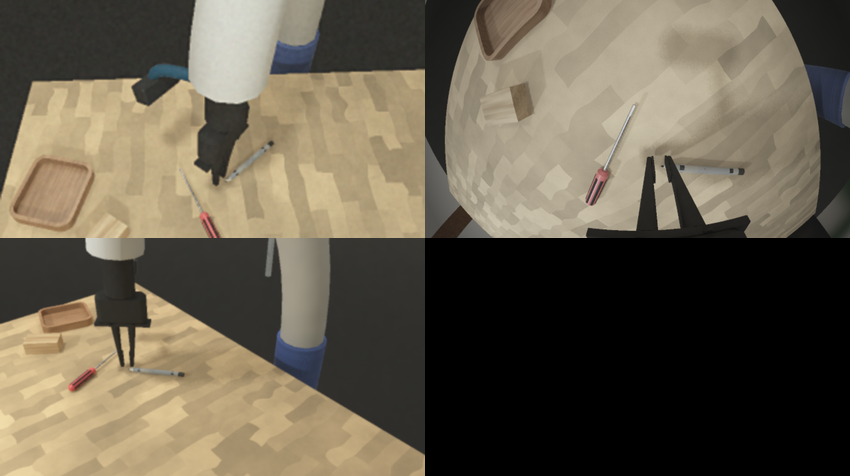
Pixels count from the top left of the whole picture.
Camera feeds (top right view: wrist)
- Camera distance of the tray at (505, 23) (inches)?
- It's 4.4 in away.
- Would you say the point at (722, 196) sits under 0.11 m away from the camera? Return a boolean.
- false
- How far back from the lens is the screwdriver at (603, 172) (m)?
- It's 0.151 m away.
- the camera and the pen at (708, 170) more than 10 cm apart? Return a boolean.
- true
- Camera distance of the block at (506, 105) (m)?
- I'd estimate 0.121 m.
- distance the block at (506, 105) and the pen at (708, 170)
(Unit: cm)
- Somewhere around 20.6 cm.
